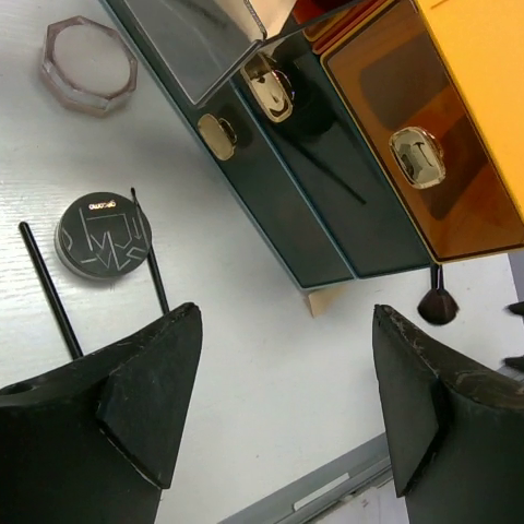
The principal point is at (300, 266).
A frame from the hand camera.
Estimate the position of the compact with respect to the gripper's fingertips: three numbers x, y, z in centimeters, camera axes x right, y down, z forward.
(-13.4, -4.2, 15.3)
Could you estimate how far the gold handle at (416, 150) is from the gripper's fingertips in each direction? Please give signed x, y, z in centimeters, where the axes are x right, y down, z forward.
(7.3, -8.4, 9.9)
